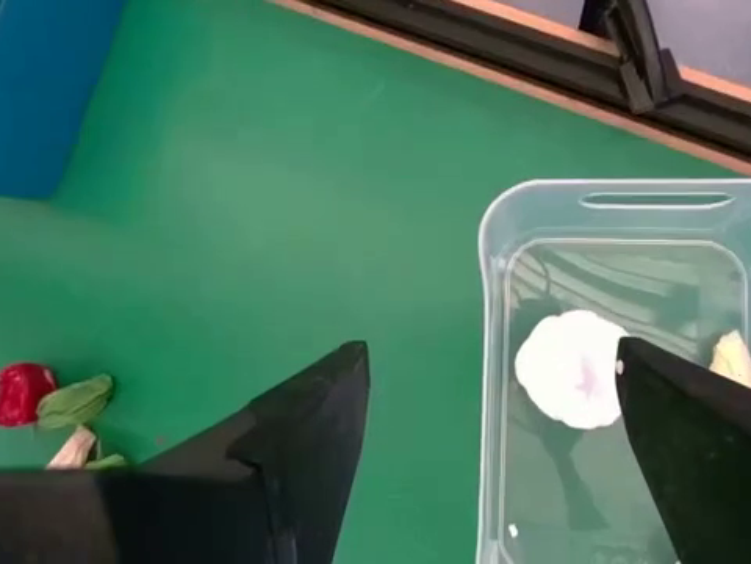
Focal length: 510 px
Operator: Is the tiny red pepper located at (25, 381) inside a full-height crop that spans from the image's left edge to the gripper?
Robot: yes
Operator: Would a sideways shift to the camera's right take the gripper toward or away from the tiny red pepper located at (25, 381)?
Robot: away from
